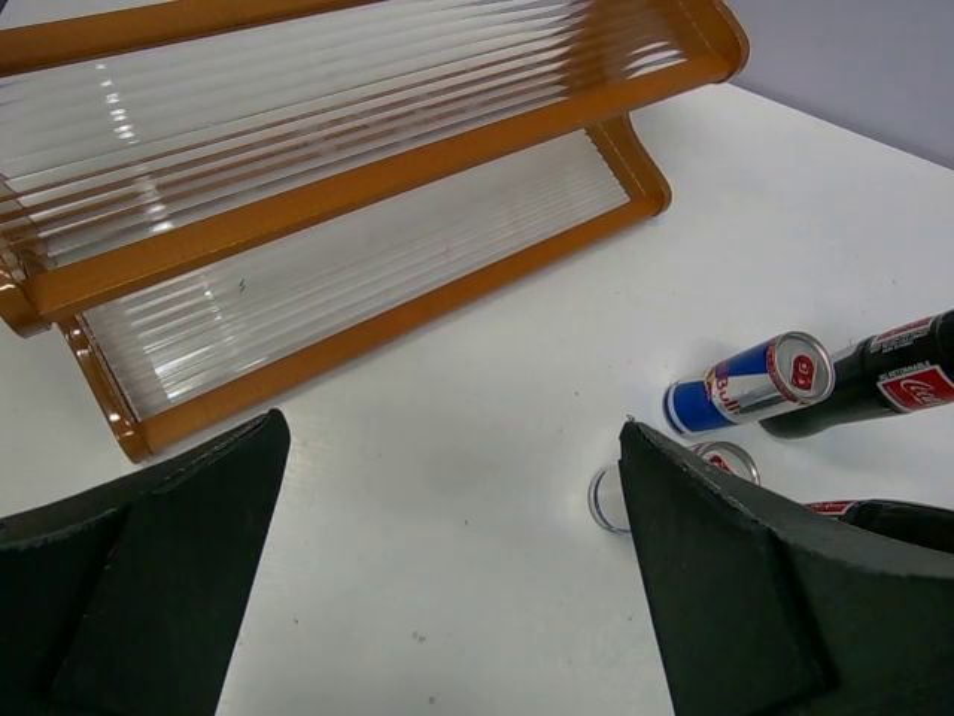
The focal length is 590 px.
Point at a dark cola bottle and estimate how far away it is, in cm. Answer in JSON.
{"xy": [899, 372], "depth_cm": 41.2}
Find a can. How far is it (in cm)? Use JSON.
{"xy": [783, 373], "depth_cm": 39.3}
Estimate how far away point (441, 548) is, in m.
0.420
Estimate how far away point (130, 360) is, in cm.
39.5
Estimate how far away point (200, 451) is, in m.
0.115
